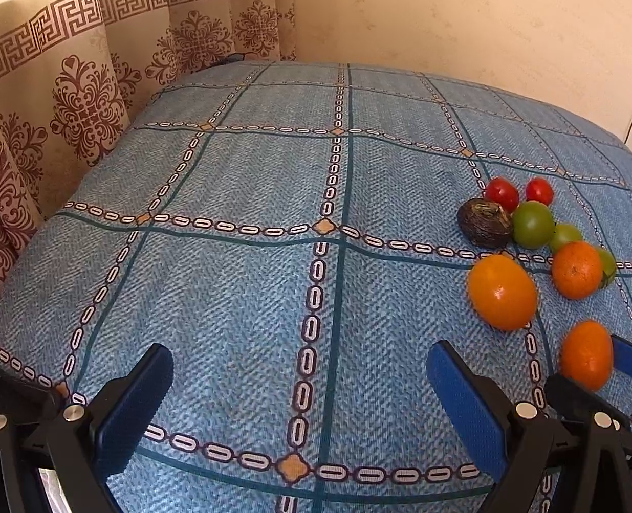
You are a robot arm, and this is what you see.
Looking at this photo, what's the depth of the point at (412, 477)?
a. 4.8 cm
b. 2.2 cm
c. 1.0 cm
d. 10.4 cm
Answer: d
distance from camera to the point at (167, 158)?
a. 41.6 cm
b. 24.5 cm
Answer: b
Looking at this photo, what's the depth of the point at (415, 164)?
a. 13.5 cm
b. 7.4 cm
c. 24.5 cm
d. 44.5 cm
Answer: c
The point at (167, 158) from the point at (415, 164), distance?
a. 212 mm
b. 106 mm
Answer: a
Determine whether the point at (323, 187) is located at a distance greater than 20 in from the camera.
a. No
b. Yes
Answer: a
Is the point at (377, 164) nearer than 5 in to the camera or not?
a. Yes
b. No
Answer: b
